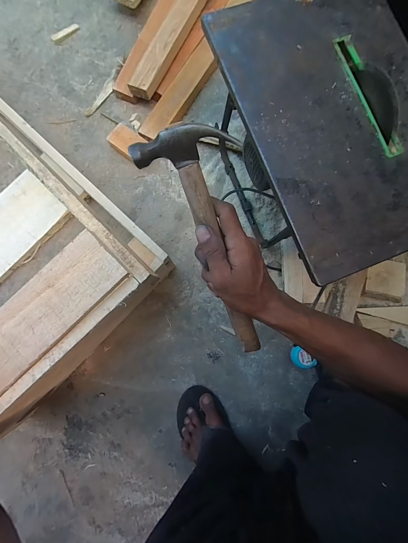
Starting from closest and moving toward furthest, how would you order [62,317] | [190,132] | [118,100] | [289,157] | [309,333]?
1. [190,132]
2. [309,333]
3. [62,317]
4. [289,157]
5. [118,100]

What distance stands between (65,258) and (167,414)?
16.95 inches

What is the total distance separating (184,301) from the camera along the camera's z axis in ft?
1.990

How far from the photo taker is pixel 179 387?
578 millimetres

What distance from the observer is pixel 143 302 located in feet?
1.973

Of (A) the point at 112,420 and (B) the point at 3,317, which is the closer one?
(B) the point at 3,317

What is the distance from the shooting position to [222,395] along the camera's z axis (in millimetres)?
584

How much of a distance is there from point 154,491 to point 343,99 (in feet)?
2.843

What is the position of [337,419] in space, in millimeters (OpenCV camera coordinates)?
(127, 141, 235)

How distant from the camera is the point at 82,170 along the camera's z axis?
2.061ft

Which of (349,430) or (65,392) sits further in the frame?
(65,392)

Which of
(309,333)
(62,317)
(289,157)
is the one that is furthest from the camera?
(289,157)

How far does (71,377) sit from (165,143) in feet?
1.865

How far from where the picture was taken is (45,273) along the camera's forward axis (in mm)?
346

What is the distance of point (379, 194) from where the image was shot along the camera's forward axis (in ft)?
1.326

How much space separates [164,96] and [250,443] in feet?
2.842

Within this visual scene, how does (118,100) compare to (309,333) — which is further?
(118,100)

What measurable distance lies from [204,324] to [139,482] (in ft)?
1.238

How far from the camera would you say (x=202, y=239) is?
265 millimetres

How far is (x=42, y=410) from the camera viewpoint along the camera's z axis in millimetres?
564

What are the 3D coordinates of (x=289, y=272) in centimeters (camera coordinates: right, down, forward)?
(20.7, 0.3, 59.7)

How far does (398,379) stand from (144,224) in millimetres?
553

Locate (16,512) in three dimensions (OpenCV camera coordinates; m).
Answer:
(-0.405, 0.521, 0.532)
